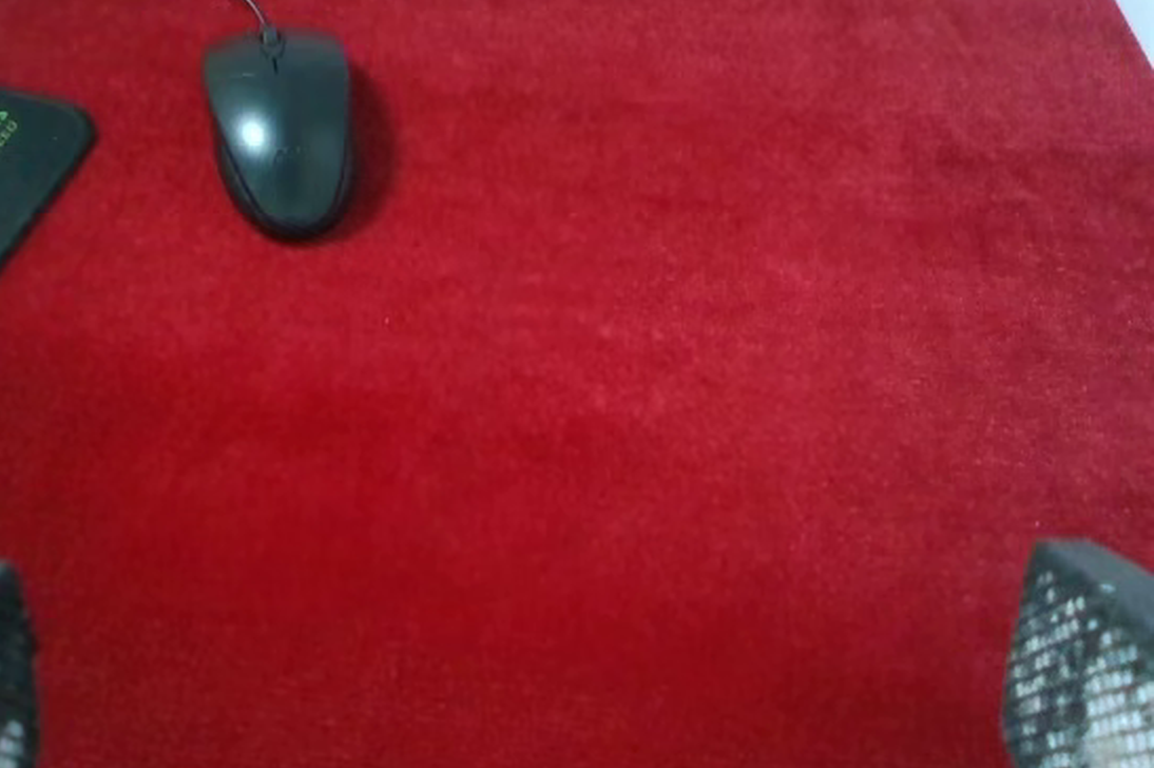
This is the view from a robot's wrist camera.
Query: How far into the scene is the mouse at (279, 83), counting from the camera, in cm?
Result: 48.6 centimeters
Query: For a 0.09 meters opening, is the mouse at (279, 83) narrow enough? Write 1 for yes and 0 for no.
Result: 1
